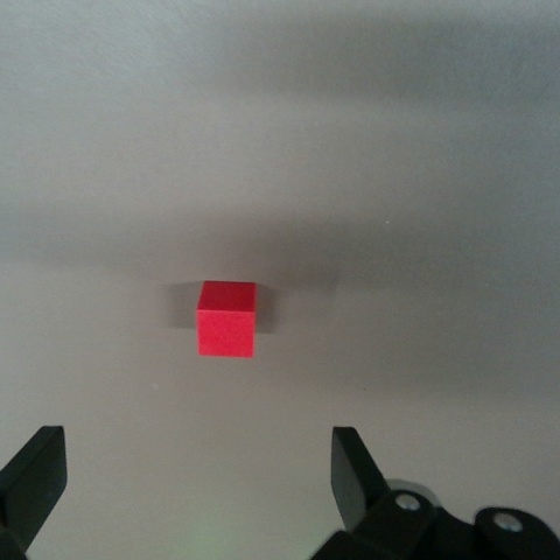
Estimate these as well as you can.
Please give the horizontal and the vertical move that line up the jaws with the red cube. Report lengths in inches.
Before approaching the red cube, the arm must first move 0.4 inches to the right and 1.5 inches up.
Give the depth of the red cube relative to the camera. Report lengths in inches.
The red cube sits 10.2 inches from the camera.
